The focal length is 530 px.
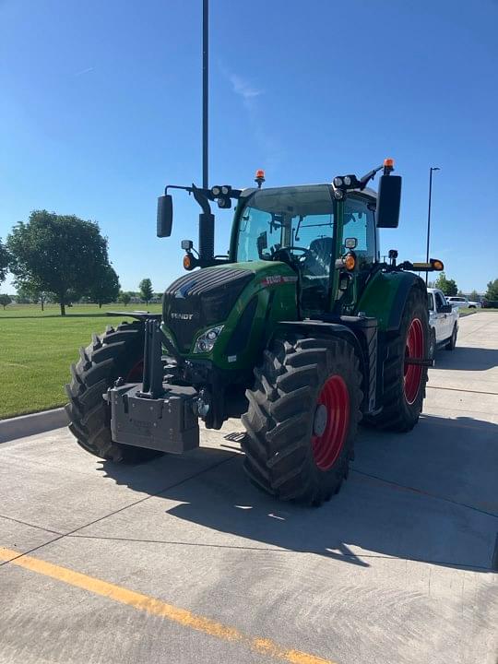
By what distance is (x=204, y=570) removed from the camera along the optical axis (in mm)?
3354

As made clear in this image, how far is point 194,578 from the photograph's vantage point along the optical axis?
10.7 feet

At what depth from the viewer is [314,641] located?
2.69 m

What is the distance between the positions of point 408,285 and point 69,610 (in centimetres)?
518

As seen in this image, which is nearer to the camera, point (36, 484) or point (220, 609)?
point (220, 609)

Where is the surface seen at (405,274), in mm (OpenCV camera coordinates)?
(2075, -765, 7047)

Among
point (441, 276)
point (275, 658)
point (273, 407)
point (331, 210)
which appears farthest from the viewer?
point (441, 276)

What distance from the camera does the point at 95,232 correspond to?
49438 millimetres

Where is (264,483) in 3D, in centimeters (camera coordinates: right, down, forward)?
(12, 115, 401)

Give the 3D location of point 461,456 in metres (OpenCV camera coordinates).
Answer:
(2.36, 1.38, 5.89)

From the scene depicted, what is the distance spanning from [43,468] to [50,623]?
8.31 feet

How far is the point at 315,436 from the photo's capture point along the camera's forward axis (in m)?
4.37

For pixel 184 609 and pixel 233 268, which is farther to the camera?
pixel 233 268

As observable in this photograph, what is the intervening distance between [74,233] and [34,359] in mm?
40219

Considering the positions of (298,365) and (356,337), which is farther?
(356,337)

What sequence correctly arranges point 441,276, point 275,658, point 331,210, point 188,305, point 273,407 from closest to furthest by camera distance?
point 275,658
point 273,407
point 188,305
point 331,210
point 441,276

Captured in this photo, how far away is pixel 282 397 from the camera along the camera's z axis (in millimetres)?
3908

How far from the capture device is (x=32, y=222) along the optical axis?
48.7 m

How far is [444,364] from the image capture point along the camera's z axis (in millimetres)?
13398

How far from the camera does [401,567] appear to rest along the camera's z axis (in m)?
3.45

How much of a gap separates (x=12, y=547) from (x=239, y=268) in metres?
2.82

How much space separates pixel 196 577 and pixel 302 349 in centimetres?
180

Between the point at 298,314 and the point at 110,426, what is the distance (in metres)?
2.06
